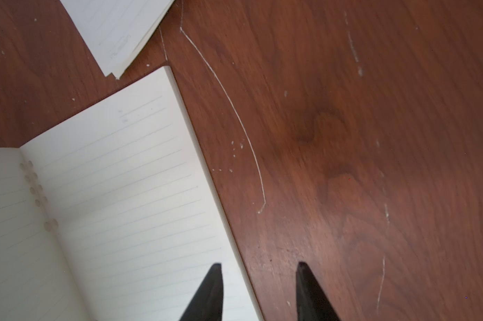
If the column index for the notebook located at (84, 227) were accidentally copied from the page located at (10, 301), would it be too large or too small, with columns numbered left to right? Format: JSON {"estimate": "too small"}
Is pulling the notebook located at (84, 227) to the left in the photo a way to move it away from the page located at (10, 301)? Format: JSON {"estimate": "no"}
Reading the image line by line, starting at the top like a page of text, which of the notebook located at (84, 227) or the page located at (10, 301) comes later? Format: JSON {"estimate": "the page"}
